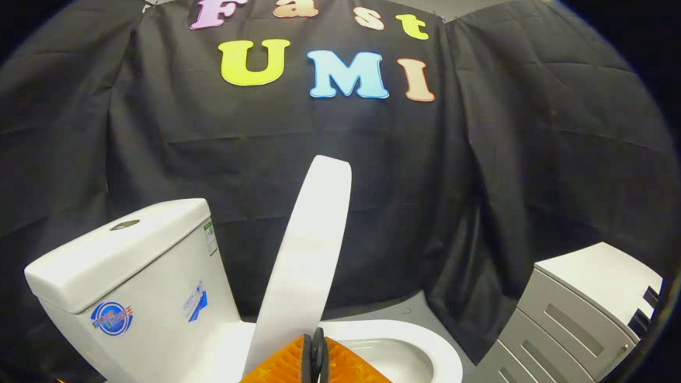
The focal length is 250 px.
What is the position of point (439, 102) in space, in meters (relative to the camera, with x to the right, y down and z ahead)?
(0.507, -0.540, 1.167)

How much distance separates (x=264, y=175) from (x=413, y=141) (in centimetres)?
69.0

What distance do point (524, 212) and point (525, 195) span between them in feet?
0.263

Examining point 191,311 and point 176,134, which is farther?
point 176,134

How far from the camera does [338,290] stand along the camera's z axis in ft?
3.564

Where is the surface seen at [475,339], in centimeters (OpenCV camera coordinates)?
(58.2, 65.9, 76.6)

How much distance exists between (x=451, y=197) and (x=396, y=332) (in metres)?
0.921

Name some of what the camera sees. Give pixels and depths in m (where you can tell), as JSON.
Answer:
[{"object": "grey cabinet", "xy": [564, 346]}, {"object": "black cloth wall", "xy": [514, 174], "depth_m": 0.907}]

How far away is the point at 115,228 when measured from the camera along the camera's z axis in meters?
0.256

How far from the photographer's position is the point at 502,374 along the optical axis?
36.4cm

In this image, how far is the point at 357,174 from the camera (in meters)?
1.086

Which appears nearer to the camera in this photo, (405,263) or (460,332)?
(460,332)

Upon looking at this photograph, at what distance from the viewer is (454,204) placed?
115.2 centimetres

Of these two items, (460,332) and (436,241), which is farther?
(436,241)

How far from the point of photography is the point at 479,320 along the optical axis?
0.860 metres

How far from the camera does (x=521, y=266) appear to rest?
2.698 feet

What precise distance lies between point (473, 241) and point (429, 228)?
0.232m

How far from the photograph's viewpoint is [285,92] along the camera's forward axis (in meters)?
0.997
